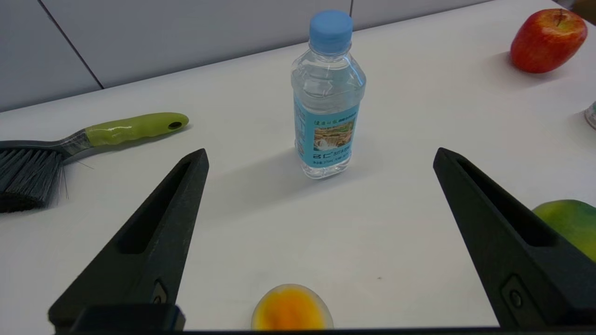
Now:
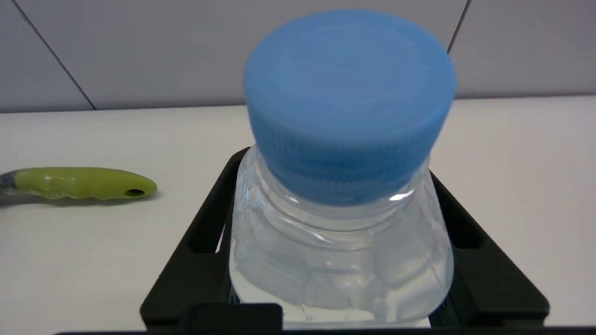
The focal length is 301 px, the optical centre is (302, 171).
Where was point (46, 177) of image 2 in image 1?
[110, 129]
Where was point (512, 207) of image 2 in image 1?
[412, 82]
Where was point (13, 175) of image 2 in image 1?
[83, 132]
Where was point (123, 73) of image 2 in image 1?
[127, 52]
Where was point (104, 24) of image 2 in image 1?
[113, 13]
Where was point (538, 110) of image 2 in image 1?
[417, 27]
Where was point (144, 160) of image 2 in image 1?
[166, 111]
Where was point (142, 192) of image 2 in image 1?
[180, 124]
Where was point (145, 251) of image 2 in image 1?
hidden
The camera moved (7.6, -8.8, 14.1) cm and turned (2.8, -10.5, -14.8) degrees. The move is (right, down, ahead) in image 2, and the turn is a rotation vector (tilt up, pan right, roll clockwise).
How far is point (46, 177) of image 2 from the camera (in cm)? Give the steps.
In image 1: (110, 129)
Lens distortion: small
Without the rotation = (110, 129) rotated by (-2.8, 10.5, 14.8) degrees = (194, 110)
Shift in x = 194 - 46 = 148 px
Pixels from centre = 194 - 302 = -108 px
Depth = (focal length * move right - pixels from centre * move ahead) / shift = (301 * 7.6 - (-108) * 14.1) / 148 = (2287.6 - (-1522.8)) / 148 = 3810.4 / 148 = 25.7 cm
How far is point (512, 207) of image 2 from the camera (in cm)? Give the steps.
In image 1: (412, 82)
Lens distortion: small
Without the rotation = (412, 82) rotated by (-2.8, 10.5, 14.8) degrees = (497, 131)
Shift in y = 131 - 207 = -76 px
Pixels from centre = 131 - 171 = -40 px
Depth = (focal length * move down - pixels from centre * move ahead) / shift = (301 * (-8.8) - (-40) * 14.1) / (-76) = (-2648.8 - (-564)) / (-76) = -2084.8 / (-76) = 27.4 cm
